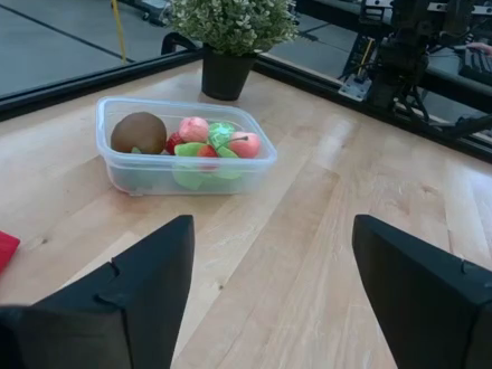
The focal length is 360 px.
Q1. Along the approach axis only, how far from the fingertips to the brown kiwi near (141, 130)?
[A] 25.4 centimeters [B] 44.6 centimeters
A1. A

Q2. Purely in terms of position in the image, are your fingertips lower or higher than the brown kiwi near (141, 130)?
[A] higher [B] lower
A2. B

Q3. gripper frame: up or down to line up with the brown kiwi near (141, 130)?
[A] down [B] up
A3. A

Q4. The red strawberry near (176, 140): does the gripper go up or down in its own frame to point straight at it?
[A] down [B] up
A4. A

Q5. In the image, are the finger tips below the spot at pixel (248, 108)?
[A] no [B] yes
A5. B

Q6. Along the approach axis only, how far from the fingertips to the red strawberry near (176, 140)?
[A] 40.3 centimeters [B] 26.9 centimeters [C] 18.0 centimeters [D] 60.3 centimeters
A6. B

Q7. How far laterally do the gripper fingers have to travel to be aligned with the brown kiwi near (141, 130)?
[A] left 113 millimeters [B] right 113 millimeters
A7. A

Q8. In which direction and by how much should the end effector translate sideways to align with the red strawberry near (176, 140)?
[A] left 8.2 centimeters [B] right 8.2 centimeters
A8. A

